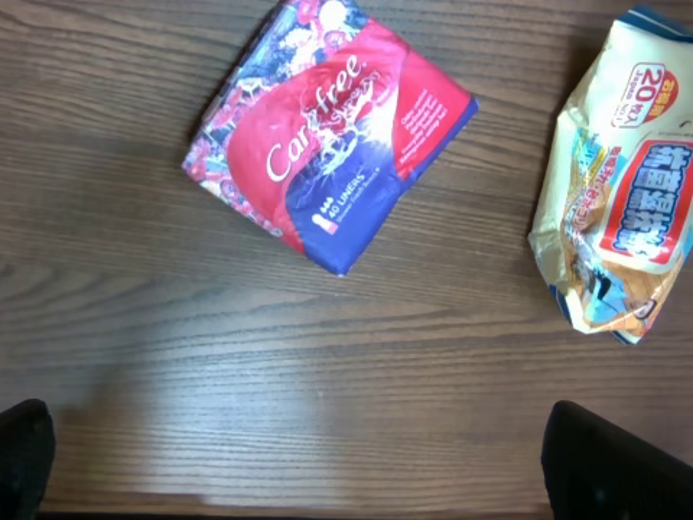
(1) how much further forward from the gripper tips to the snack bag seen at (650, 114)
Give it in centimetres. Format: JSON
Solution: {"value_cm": 23.7}
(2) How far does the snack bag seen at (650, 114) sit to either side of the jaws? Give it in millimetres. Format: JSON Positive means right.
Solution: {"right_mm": 229}
